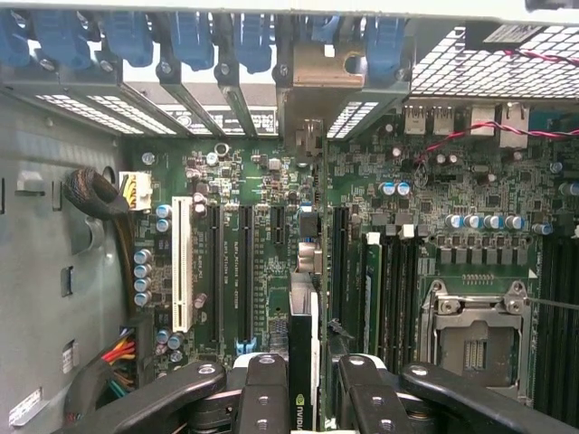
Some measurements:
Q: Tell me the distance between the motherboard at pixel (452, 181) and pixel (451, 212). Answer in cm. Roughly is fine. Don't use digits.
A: two centimetres
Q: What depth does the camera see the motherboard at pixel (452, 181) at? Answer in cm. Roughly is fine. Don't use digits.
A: twenty-four centimetres
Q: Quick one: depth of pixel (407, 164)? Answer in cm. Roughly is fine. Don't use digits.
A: twenty-three centimetres
